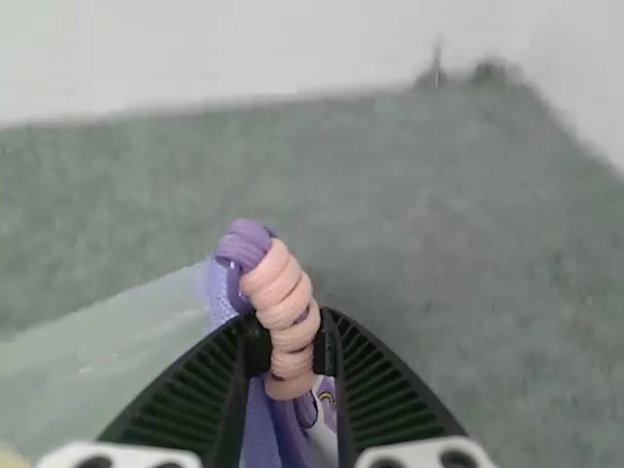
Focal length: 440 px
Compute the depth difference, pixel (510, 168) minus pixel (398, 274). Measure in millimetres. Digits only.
90

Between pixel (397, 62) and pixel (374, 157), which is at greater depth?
pixel (397, 62)

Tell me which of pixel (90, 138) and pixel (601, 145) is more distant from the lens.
pixel (601, 145)

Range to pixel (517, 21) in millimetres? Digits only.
450

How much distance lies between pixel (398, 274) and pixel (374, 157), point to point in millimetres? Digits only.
121

